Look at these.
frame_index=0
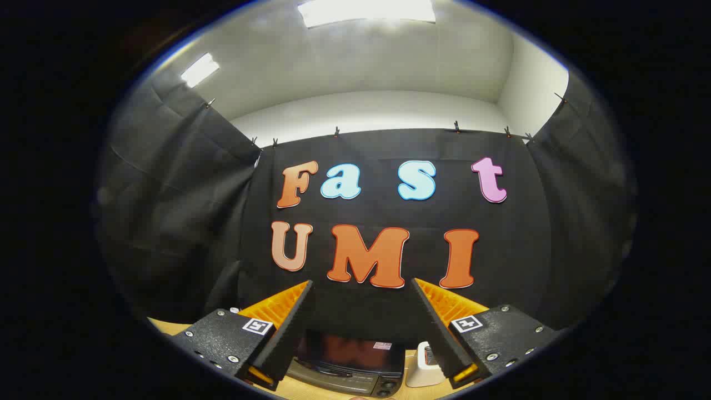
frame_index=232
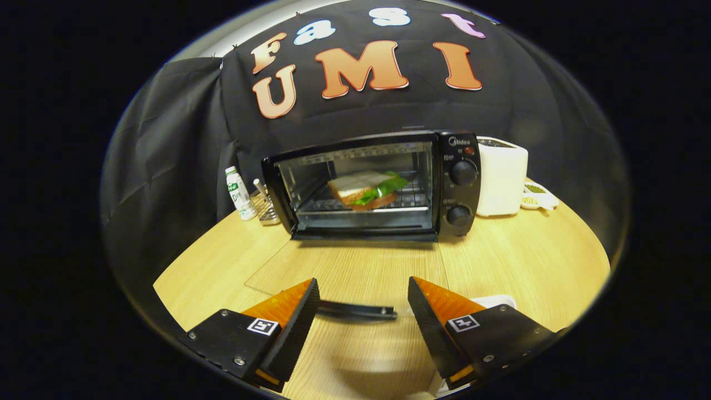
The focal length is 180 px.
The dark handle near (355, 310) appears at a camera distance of 15.1 cm.
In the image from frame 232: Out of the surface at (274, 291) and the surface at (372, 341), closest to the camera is the surface at (372, 341).
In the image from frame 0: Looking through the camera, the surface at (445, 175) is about 77.1 cm away.
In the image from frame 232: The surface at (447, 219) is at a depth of 23.5 cm.
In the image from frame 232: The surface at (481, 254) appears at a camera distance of 21.0 cm.
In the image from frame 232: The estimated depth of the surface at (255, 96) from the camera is 60.6 cm.
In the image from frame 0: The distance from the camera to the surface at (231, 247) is 85.6 cm.
